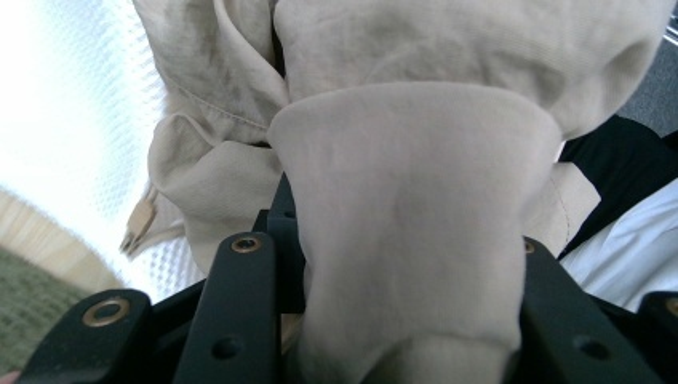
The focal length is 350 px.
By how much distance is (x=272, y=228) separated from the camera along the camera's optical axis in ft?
0.295

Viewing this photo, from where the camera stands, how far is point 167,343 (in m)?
0.066

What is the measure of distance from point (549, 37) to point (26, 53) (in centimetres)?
26.0

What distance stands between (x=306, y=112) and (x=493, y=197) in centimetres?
4.4

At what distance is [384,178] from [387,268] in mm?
17

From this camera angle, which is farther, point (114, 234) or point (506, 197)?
point (114, 234)

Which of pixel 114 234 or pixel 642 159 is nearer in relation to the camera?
pixel 114 234

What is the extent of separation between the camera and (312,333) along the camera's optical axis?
0.066 metres

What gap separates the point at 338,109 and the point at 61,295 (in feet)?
0.712

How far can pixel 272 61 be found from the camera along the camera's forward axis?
0.344 ft

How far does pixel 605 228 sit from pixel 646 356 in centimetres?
27.4

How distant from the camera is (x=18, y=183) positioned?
0.659ft

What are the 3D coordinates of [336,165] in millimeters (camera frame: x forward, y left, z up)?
(73, 0, 5)

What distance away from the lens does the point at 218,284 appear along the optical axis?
2.61 inches

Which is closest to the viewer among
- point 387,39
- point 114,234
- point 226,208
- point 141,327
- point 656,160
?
point 141,327

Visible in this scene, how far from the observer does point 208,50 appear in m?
0.113

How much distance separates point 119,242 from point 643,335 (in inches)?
9.18

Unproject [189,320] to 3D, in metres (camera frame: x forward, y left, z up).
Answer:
(0.075, 0.032, -0.028)

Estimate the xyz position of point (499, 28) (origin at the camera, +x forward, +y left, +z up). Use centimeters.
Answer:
(7.5, -3.6, 3.6)

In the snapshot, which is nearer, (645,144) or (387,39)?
(387,39)

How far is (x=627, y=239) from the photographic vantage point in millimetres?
270

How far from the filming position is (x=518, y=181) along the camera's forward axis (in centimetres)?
6.7

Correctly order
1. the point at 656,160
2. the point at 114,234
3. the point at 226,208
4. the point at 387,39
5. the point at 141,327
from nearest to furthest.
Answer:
the point at 141,327 → the point at 387,39 → the point at 226,208 → the point at 114,234 → the point at 656,160
